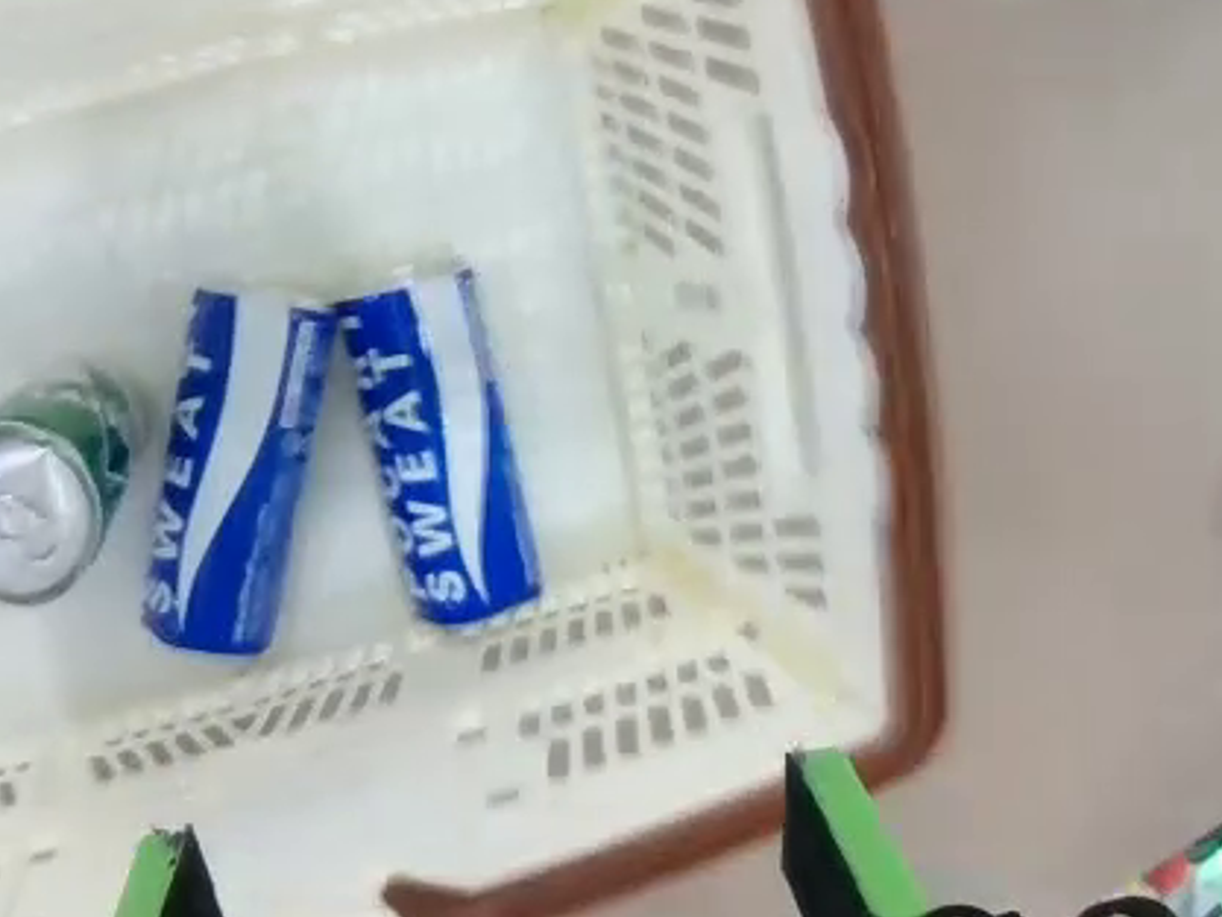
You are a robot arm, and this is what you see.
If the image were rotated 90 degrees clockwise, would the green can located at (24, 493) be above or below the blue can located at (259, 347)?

Above

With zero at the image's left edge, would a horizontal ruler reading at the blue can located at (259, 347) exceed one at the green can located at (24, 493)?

Yes

